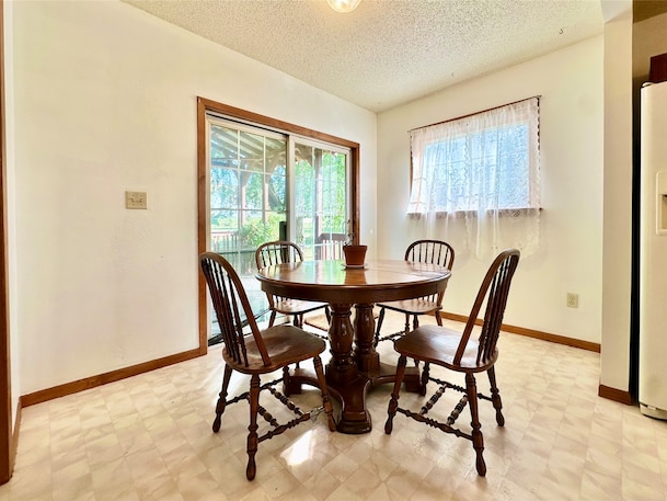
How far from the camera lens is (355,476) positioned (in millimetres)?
1212

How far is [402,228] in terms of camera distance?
3.74 m

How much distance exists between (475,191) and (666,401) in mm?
2012

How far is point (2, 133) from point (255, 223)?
1.82m

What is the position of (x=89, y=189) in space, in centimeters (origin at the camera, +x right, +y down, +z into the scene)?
(-148, -37, 195)

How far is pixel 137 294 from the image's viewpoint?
217 centimetres

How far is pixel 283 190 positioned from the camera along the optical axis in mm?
3131

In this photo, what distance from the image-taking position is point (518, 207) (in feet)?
9.09

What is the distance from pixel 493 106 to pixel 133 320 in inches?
136

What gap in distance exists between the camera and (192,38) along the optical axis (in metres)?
2.37

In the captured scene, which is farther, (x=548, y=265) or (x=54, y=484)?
(x=548, y=265)

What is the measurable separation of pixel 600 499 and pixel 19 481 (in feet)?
6.92

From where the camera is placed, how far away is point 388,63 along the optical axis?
2753 mm

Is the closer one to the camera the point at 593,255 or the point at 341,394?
the point at 341,394

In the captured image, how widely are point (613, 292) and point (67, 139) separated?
10.6 ft

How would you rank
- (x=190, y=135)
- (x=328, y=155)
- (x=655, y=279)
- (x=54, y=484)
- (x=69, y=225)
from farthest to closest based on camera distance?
1. (x=328, y=155)
2. (x=190, y=135)
3. (x=69, y=225)
4. (x=655, y=279)
5. (x=54, y=484)

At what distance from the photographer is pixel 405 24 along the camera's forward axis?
7.34 ft

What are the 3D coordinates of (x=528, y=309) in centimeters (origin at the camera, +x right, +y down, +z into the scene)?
(175, 53, 280)

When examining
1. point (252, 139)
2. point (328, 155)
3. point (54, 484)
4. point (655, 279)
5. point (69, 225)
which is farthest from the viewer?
point (328, 155)

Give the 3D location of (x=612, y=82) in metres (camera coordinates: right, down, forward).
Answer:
(1.52, -0.91, 1.69)

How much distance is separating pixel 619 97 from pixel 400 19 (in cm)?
141

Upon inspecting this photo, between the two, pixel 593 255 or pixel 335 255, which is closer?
pixel 593 255

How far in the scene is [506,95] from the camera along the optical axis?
9.36ft
